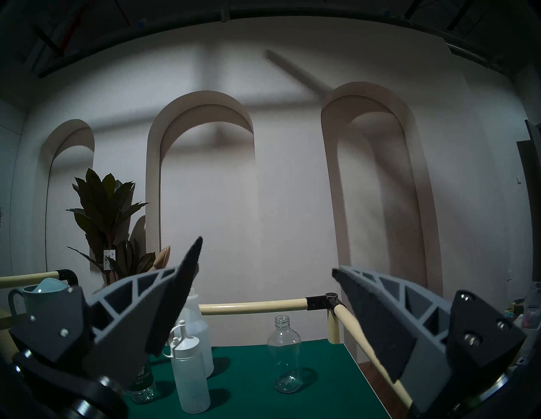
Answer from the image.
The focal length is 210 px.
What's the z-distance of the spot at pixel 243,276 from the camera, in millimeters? That's 1511 mm.
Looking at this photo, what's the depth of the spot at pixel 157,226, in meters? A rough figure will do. It's about 1.53 m away.
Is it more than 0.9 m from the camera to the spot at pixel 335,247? Yes.
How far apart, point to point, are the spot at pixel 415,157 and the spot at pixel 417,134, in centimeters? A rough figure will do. It comes to 18 cm.
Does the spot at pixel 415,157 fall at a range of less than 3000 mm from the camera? Yes.
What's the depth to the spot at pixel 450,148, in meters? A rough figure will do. Roughly 1.44 m from the viewpoint.
